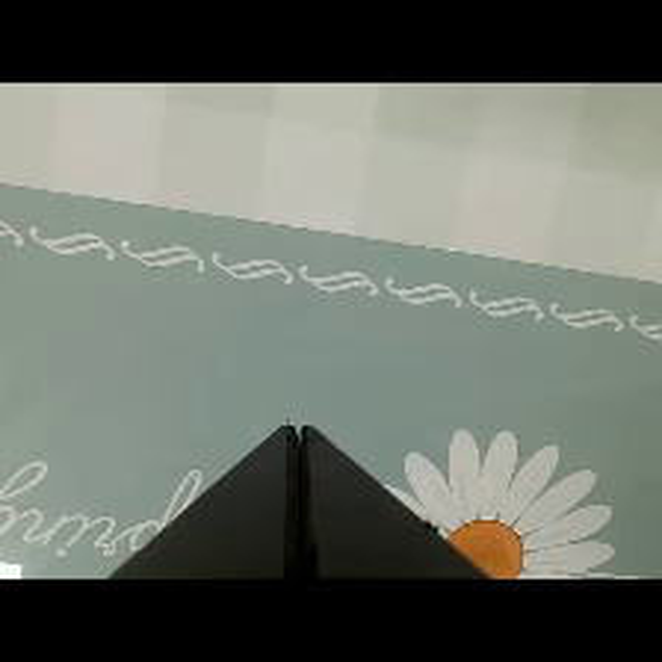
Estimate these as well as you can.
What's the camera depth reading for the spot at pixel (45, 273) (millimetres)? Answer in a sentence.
The camera depth at the spot at pixel (45, 273) is 276 millimetres.
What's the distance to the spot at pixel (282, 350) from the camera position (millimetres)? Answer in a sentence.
In this image, the depth of the spot at pixel (282, 350) is roughly 291 millimetres.
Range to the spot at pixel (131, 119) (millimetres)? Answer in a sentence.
The spot at pixel (131, 119) lies at roughly 267 millimetres from the camera.
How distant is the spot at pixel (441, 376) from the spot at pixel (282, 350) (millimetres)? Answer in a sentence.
The distance of the spot at pixel (282, 350) from the spot at pixel (441, 376) is about 68 millimetres.
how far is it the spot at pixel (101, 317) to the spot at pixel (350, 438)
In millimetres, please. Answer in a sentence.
Going straight from the spot at pixel (101, 317) to the spot at pixel (350, 438) covers 113 millimetres.
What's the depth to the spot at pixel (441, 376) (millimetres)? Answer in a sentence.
The spot at pixel (441, 376) lies at roughly 298 millimetres from the camera.
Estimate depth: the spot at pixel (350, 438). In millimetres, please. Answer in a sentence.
From the viewpoint of this photo, the spot at pixel (350, 438) is 301 millimetres away.
